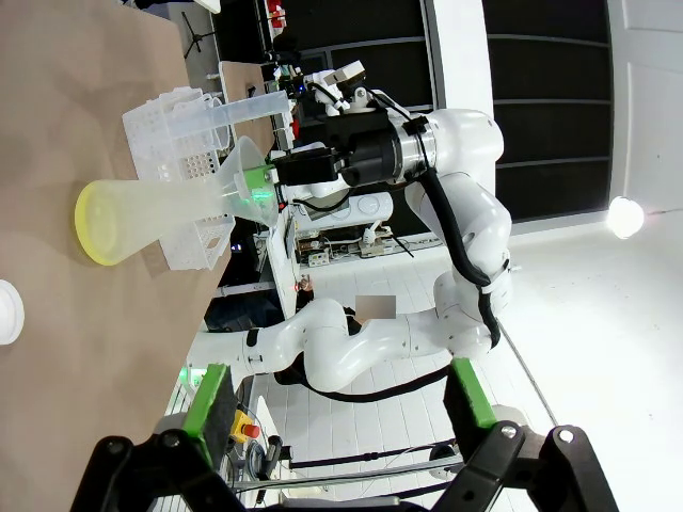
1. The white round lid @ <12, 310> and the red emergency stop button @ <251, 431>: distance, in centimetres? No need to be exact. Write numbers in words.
Eighty-six centimetres.
